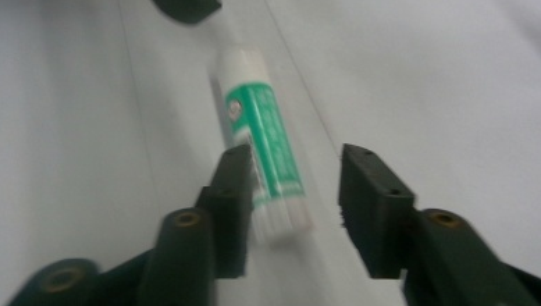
Q: Report the depth value at the glue stick near (256, 135).
A: 13.2 centimeters
Q: The spot at (522, 266) and the spot at (15, 92): which one is nearer to the camera?
A: the spot at (522, 266)
Q: What depth would a depth sensor at the camera report for the spot at (128, 216)?
A: 13.9 centimeters
Q: distance the spot at (64, 258) and the glue stick near (256, 135)
A: 9.9 centimeters
Q: Check which of the spot at (43, 25) and the spot at (276, 118) is farther from the camera.
A: the spot at (43, 25)
Q: What distance separates the spot at (256, 155) from the camera?
A: 13.0 centimeters
Q: I'm checking: the spot at (64, 258) further than 20 centimeters from the camera? (Y/N)
A: N
